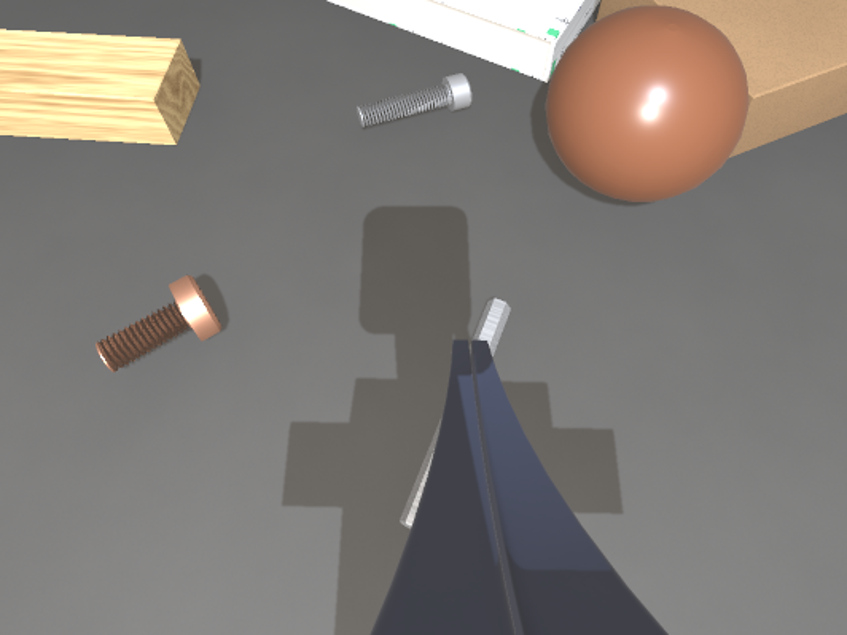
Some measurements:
1. Measure how far the bolt at (419, 102) sits above or below the gripper's centerline in the wrist view.
up: 4.8 cm
2. Is the bolt at (419, 102) left or right of the gripper, and by how much?
left: 1.5 cm
3. Need the left-right offset of the bolt at (161, 325) wrt the fingertips.
left: 10.0 cm
4. Which horizontal and vertical shift centers the end effector on the ball at (647, 104)?
right: 6.1 cm, up: 5.5 cm
5. Which is nearer to the fingers' tips: the block at (72, 86) or the spot at (335, 277)?
the spot at (335, 277)
6. The spot at (844, 323) within 20 cm of the fingers' ends?
yes
7. I need to line up with the spot at (281, 11). How far sideways?
left: 8.8 cm
